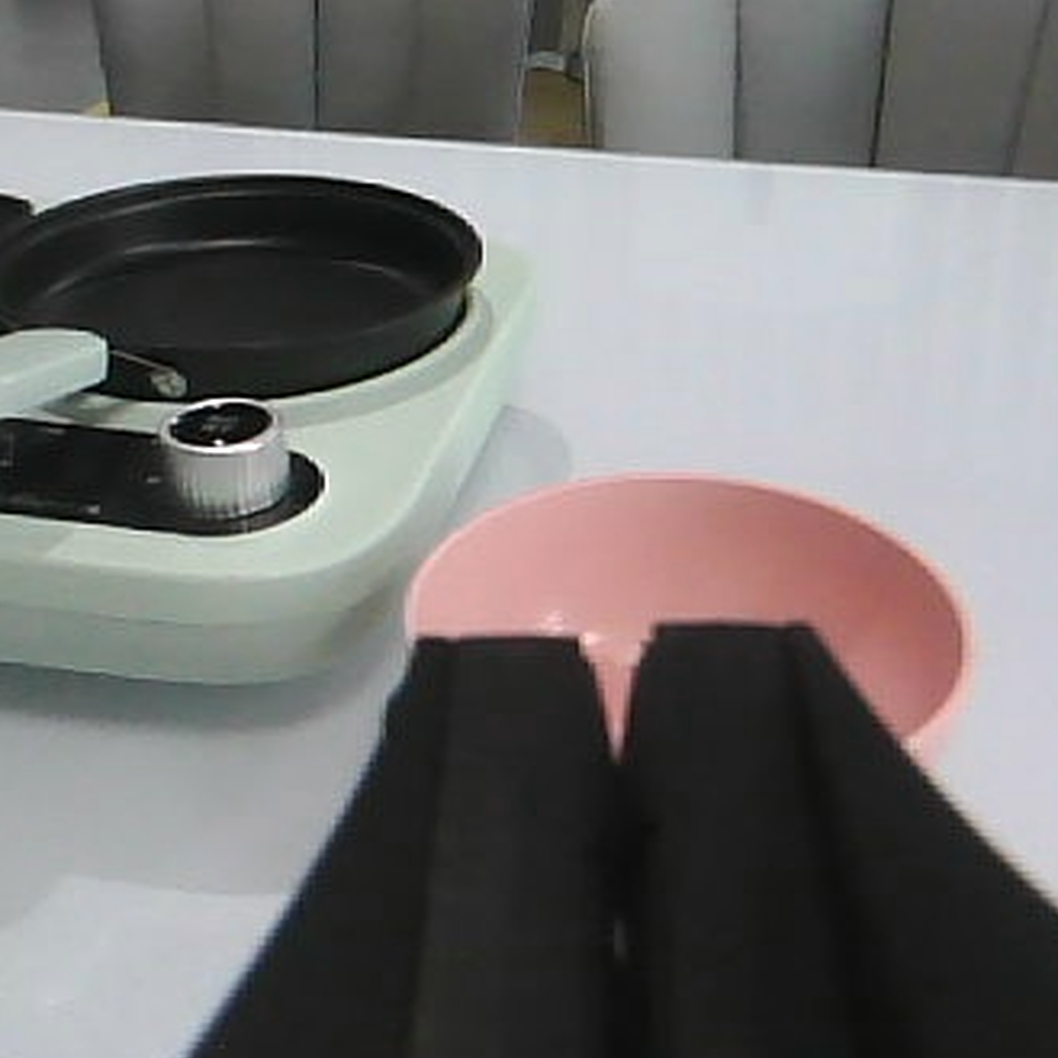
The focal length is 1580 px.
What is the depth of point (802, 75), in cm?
133.5
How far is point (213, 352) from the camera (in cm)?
46.0
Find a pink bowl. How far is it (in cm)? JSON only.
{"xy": [599, 561], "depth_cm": 42.4}
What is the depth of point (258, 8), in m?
1.789
